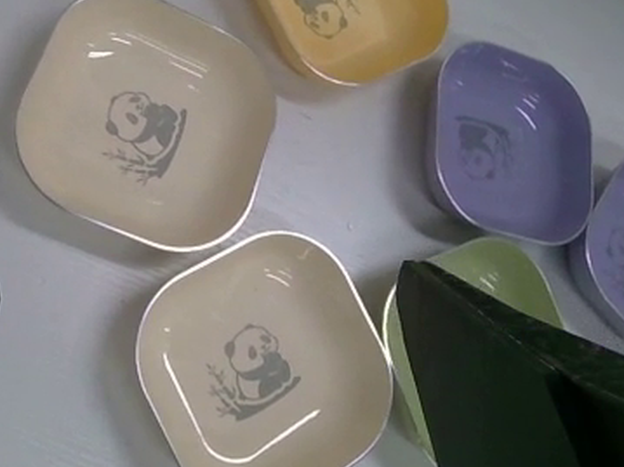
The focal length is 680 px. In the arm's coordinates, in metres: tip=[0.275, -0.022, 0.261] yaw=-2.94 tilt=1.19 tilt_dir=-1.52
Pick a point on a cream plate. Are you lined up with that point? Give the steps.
Cream plate: pixel (263, 368)
Where the gripper would land if lowered vertically: (50, 343)
Error right in the image ~ 0.128 m
Error up in the image ~ -0.012 m
Image right, in the arm's axes = (cos(yaw), sin(yaw)) = (cos(-2.94), sin(-2.94)) = (-0.980, -0.200)
Image up, in the arm's axes = (-sin(yaw), cos(yaw)) = (0.200, -0.980)
Move = error right * image right + error up * image up = 0.128 * (-0.980, -0.200) + (-0.012) * (0.200, -0.980) = (-0.128, -0.014) m
Target = tip + move = (0.275, -0.022) + (-0.128, -0.014) = (0.147, -0.036) m
Distance to move = sqrt((-0.128)**2 + (-0.014)**2) = 0.129 m
Lined up (within 0.02 m)? 0.129 >= 0.02, so no
